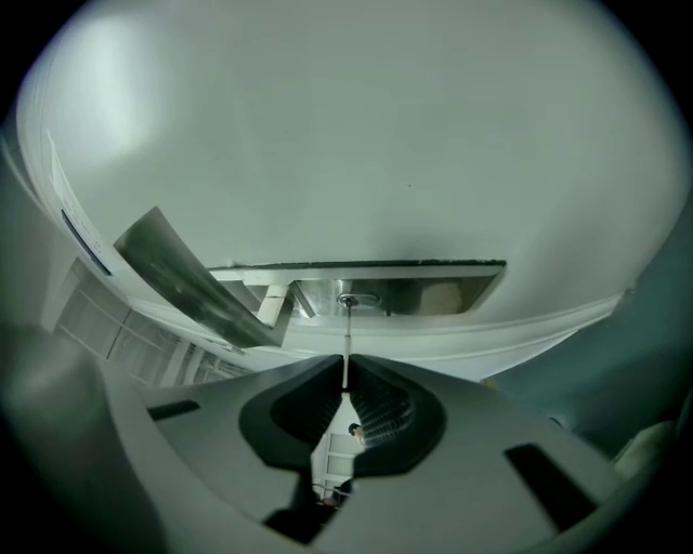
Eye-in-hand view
Prompt: Could you estimate how far the spot at pixel <488, 193> is from the camera? In mm, please.
Response: 70 mm from the camera.

Prompt: Distance from the spot at pixel <373, 295> to the spot at pixel <298, 216>? In mm, please.
Response: That's roughly 85 mm.

Prompt: Judging from the image, how far is the spot at pixel <276, 156> from the spot at pixel <325, 168>? In mm, please.
Response: Looks like 27 mm.

Prompt: Taking depth into account, what's the distance between the spot at pixel <488, 193> and the spot at pixel <376, 235>? In mm, please.
Response: That's roughly 73 mm.

Prompt: For this image, determine the depth of the spot at pixel <376, 235>. In mm, please.
Response: It's 103 mm away.

